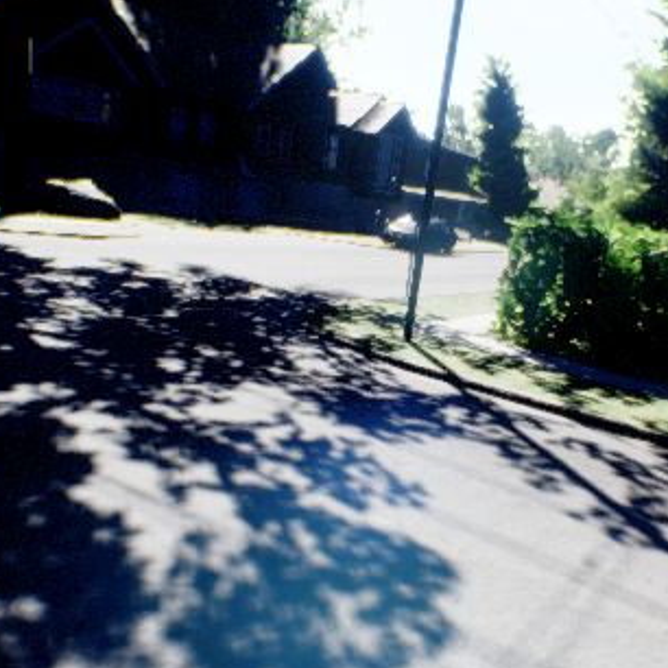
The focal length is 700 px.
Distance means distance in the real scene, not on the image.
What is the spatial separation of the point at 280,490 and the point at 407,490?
1088mm

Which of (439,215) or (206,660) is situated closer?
(206,660)

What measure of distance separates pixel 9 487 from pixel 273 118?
39.4 m

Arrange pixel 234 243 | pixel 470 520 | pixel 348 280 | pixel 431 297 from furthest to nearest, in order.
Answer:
pixel 234 243
pixel 348 280
pixel 431 297
pixel 470 520

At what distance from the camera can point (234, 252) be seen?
22.0 meters

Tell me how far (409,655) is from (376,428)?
379 centimetres

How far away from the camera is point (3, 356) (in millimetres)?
8375

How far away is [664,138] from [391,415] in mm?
12901

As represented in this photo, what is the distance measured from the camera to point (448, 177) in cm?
6380

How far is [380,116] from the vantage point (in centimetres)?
4245

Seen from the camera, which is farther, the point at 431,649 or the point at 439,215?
the point at 439,215

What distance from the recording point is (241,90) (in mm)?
41485

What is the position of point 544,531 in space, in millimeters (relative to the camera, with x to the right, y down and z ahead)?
(1716, 1602, 5402)

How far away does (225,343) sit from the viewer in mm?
10282

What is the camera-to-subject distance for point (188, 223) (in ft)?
98.9

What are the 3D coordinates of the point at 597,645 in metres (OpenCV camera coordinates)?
(1.59, 1.88, 3.95)

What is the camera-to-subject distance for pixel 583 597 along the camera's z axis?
4475 mm

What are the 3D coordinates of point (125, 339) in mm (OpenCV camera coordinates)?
(-2721, 99, 9829)

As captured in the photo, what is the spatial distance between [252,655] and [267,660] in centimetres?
9

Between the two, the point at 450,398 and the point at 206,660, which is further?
the point at 450,398

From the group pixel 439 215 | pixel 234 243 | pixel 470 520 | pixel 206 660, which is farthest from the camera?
pixel 439 215

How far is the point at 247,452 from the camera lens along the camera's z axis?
6371 mm

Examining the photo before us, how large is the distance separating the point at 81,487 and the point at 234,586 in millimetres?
1716
